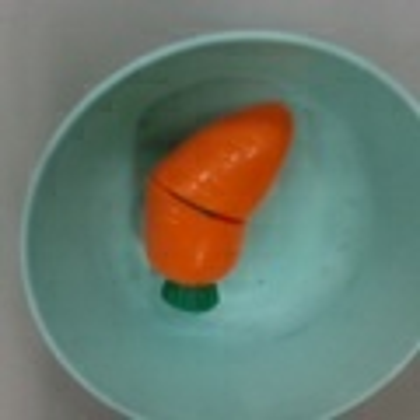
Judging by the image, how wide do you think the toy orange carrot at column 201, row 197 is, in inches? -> 1.3
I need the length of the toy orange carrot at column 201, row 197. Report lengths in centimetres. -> 5.9
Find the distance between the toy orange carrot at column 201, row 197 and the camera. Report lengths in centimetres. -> 16.2
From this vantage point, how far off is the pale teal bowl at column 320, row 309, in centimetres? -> 20.4
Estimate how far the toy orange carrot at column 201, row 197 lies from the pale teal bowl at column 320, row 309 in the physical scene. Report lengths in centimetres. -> 7.3
